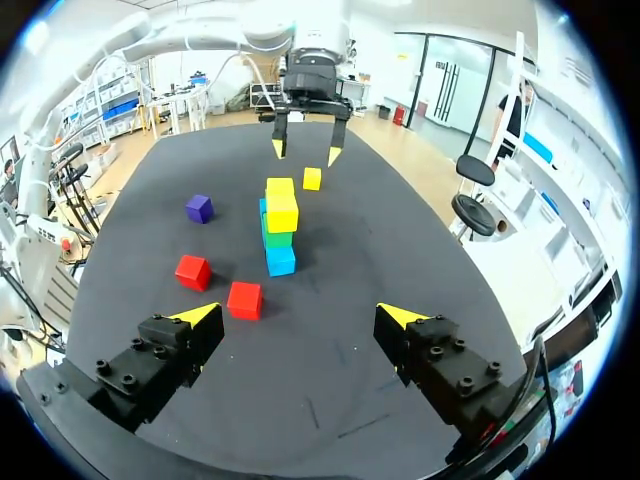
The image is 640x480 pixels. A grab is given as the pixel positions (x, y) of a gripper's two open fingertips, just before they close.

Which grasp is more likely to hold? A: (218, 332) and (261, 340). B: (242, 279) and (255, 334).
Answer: B

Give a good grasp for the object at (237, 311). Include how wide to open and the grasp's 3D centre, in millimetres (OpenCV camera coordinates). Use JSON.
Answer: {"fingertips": [[225, 302], [271, 308]], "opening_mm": 52, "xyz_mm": [-64, 79, 214]}

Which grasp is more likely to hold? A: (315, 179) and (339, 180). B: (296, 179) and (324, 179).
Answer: B

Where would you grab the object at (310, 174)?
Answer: [[298, 181], [324, 182]]

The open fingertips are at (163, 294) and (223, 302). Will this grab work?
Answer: No

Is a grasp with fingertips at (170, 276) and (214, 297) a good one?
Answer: Yes

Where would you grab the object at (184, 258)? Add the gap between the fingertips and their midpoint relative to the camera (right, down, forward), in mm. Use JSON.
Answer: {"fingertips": [[184, 301], [203, 255]], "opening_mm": 69, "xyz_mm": [-137, 54, 228]}

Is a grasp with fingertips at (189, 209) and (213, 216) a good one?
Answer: Yes

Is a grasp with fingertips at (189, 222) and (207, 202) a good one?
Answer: Yes

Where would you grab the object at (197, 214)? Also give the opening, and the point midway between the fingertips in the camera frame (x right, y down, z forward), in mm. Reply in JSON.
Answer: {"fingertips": [[177, 222], [225, 205]], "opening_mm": 84, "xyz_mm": [-167, -30, 306]}

